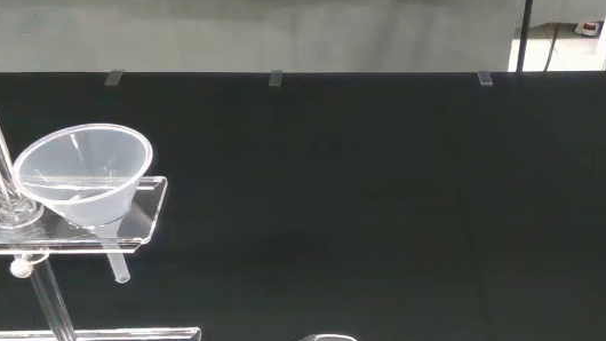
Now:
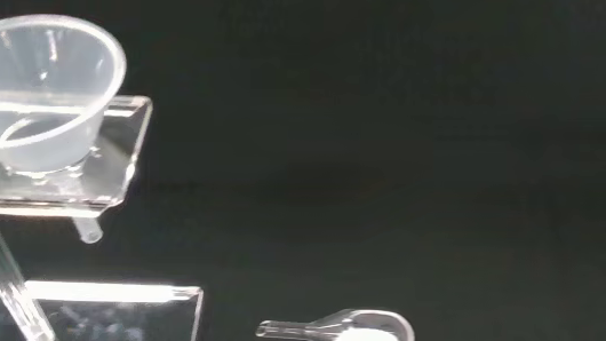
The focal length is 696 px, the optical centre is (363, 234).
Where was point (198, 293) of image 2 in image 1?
[198, 332]
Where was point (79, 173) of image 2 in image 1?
[117, 227]
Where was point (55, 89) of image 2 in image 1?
[103, 174]
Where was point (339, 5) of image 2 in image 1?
[307, 115]
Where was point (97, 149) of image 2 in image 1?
[131, 211]
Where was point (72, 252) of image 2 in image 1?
[99, 307]
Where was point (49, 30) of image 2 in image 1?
[102, 132]
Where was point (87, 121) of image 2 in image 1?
[128, 188]
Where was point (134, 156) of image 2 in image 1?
[156, 215]
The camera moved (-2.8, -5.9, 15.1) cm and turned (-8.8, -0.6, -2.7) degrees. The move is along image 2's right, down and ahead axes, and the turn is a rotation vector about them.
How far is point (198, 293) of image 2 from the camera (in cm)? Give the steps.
In image 1: (198, 332)
Lens distortion: small
Corrected for the turn = (198, 332) rotated by (8.8, 0.6, 2.7) degrees = (205, 217)
Shift in y = 217 − 293 = -76 px
Pixels from centre = 217 − 234 = -17 px
Depth = (focal length × move down − pixels from centre × move ahead) / shift = (696 × (-5.9) − (-17) × 15.1) / (-76) = (-4106.4 − (-256.7)) / (-76) = -3849.7 / (-76) = 50.7 cm
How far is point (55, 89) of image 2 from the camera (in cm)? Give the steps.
In image 1: (103, 174)
Lens distortion: small
Corrected for the turn = (103, 174) rotated by (8.8, 0.6, 2.7) degrees = (110, 52)
Shift in x = 110 − 55 = 55 px
Pixels from centre = 110 − 363 = -253 px
Depth = (focal length × move right − pixels from centre × move ahead) / shift = (696 × (-2.8) − (-253) × 15.1) / 55 = (-1948.8 − (-3820.3)) / 55 = 1871.5 / 55 = 34.0 cm
